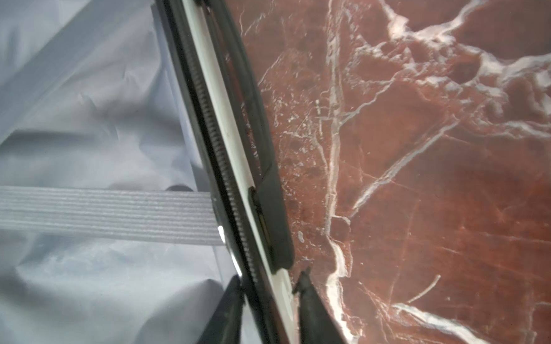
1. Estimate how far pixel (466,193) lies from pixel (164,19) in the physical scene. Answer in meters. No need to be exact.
0.25
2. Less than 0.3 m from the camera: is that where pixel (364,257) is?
Yes
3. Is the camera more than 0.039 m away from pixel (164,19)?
Yes
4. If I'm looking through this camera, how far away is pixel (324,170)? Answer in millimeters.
198
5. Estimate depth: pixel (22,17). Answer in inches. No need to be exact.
8
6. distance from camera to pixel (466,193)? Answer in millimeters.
187
